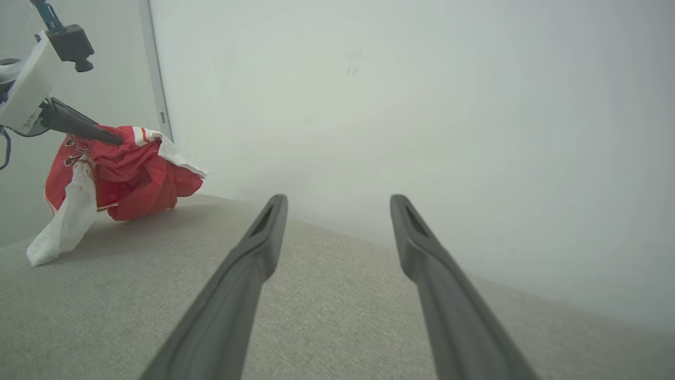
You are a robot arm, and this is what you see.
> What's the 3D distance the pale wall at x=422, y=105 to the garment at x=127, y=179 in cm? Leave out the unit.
47.1
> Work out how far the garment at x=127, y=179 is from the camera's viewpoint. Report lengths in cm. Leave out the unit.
36.2
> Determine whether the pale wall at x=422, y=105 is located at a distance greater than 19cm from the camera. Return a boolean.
True
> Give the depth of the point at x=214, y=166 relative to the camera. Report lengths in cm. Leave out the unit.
81.2
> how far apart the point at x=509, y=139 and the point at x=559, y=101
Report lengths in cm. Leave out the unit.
7.6
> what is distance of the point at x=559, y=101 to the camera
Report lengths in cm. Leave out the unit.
33.6
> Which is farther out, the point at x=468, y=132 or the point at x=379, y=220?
point at x=379, y=220
